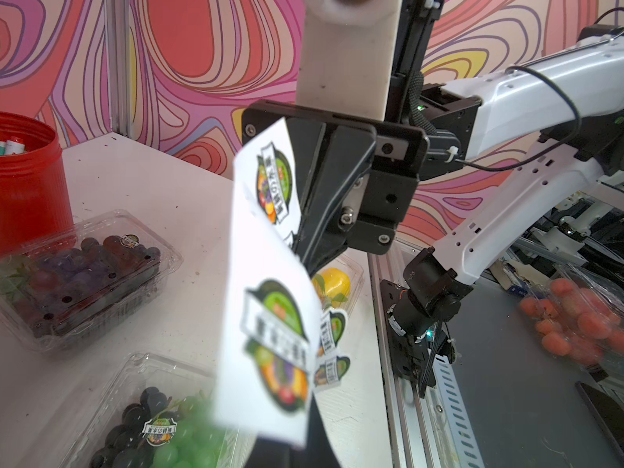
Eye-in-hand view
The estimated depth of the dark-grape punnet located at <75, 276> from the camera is 0.27m.
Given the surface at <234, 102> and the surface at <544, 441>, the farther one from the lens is the surface at <234, 102>.
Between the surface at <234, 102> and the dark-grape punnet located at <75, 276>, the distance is 0.51m.
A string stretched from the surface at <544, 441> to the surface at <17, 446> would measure 0.66m.
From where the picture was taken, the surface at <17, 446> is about 0.21m away.
